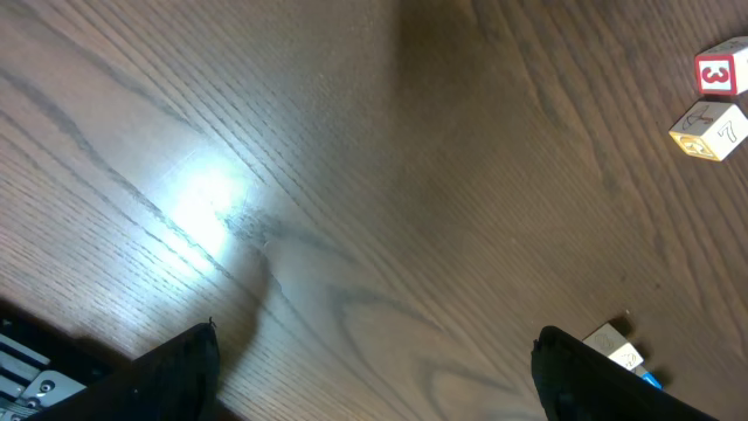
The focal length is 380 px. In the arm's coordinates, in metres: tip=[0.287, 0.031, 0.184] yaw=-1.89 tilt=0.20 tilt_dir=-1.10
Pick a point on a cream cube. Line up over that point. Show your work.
Cream cube: at (722, 60)
Where the gripper would land: (339, 174)
Gap right in the image: about 0.267 m
Gap up in the image: about 0.082 m
Image right, in the arm's axes = (cos(yaw), sin(yaw)) = (cos(-1.89), sin(-1.89)) = (-0.314, -0.949)
Image up, in the arm's axes = (-sin(yaw), cos(yaw)) = (0.949, -0.314)
Move = gap right * image right + gap up * image up = 0.267 * (-0.314, -0.949) + 0.082 * (0.949, -0.314) = (-0.006, -0.279) m
New position = tip + move = (0.287, 0.031) + (-0.006, -0.279) = (0.281, -0.248) m
Length of the move = sqrt((-0.006)^2 + (-0.279)^2) = 0.279 m
Already lined up (within 0.02 m)? 0.279 >= 0.02, so no
